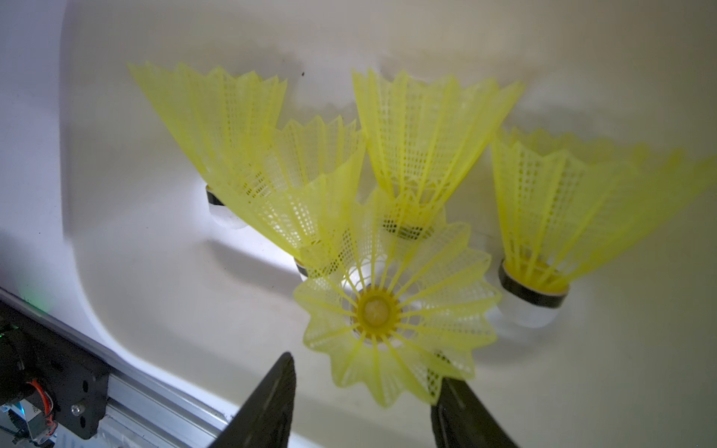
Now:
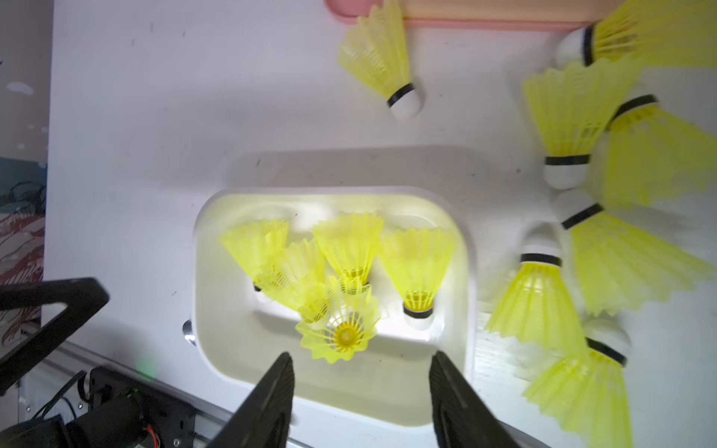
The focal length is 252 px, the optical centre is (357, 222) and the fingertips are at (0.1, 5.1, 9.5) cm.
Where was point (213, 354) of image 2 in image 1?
[111, 311]
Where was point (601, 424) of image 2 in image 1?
out of view
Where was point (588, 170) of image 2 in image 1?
out of view
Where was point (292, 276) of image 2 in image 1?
[287, 186]
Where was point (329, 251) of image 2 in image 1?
[375, 141]
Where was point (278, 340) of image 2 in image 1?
[249, 295]
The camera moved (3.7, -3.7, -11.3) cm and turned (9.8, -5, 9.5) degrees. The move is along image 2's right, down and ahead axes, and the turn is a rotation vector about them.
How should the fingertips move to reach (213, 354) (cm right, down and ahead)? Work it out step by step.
In image 1: (111, 311)
Lens distortion: small
Without the rotation = (111, 311) rotated by (-9.8, 5, -9.5) degrees = (152, 393)
Parallax in x = 152 - 213 = -61 px
Pixels from centre = 152 - 357 = -205 px
Depth = (focal length · move right - pixels from centre · move ahead) / parallax = (252 · 3.7 - (-205) · (-11.3)) / (-61) = (932.4 - 2316.5) / (-61) = -1384.1 / (-61) = 22.7 cm
Right of the camera ≈ -13.0 cm
Down from the camera ≈ 11.1 cm
From the fingertips = (right, down, depth) - fingertips = (-13.0, 11.1, 22.7) - (0.1, 5.1, 9.5) = (-13.1, 6.0, 13.2) cm
Would closing now pinch that exact spot? no
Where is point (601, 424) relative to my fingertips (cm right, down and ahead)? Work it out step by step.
In image 1: out of view, so can't triangulate
Depth ≈ 15.4 cm
Right of the camera ≈ 14.9 cm
Down from the camera ≈ 11.6 cm
From the fingertips = (right, down, depth) - fingertips = (14.9, 11.6, 15.4) - (0.1, 5.1, 9.5) = (14.8, 6.5, 5.9) cm
Would closing now pinch that exact spot? no
